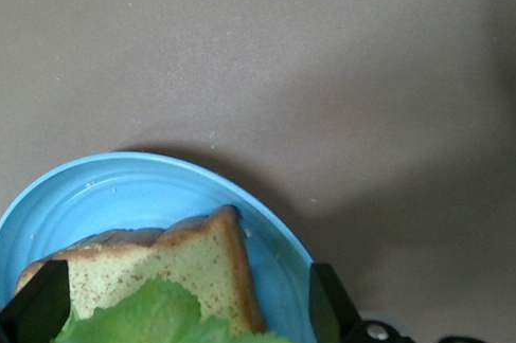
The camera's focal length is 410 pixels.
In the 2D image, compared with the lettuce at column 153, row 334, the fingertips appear higher.
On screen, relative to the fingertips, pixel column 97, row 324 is lower.
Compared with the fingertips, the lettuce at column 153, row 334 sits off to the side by 0.5 inches left.
